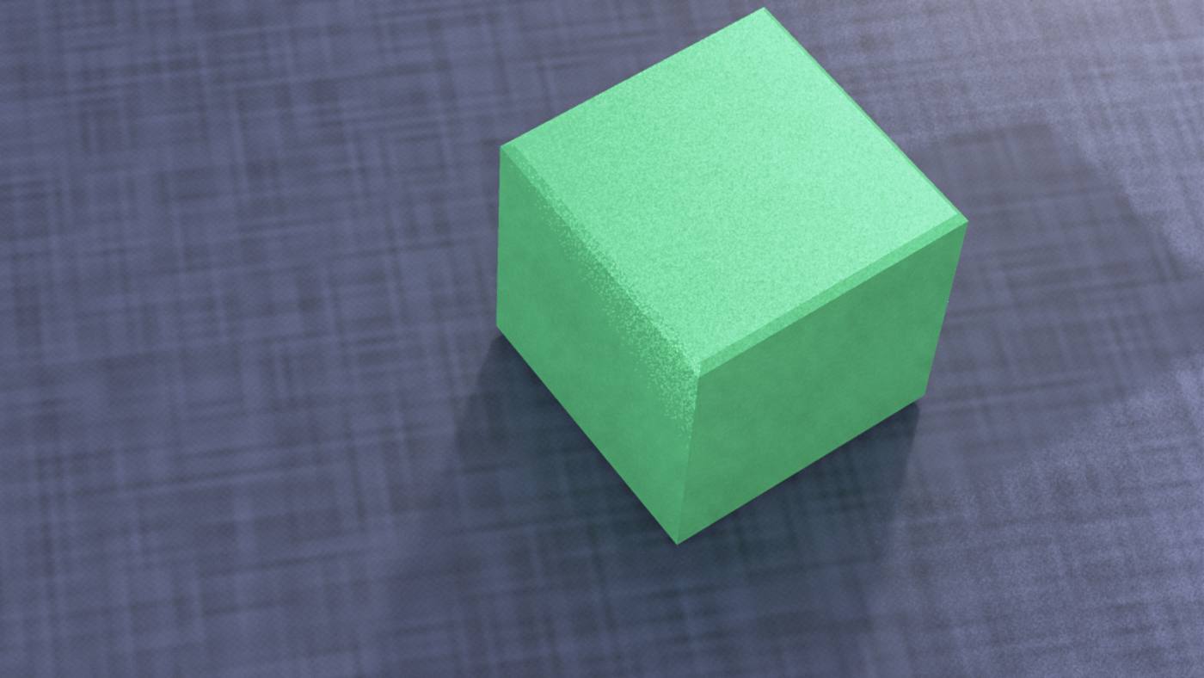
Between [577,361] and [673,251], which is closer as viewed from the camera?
[673,251]

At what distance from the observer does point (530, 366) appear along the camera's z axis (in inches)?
16.47

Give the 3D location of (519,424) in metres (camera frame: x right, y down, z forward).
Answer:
(-0.012, 0.013, 0.414)

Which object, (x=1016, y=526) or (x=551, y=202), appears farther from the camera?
(x=1016, y=526)

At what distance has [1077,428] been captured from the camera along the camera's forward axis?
1.371ft

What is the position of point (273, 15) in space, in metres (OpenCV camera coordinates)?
(-0.054, -0.053, 0.457)

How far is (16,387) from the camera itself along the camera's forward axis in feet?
1.358

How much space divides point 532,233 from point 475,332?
3.5 cm

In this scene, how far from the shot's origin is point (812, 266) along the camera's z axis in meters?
0.376

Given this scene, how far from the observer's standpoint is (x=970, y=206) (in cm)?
44.1

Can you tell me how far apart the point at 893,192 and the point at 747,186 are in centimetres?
2.0

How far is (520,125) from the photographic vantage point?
17.55 inches

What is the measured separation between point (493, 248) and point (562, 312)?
3.9cm

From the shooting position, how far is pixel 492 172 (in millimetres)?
440

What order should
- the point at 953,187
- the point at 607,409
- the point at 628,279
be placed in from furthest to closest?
the point at 953,187
the point at 607,409
the point at 628,279

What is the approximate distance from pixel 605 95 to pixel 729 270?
34 mm

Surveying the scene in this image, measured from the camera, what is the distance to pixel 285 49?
0.453 meters
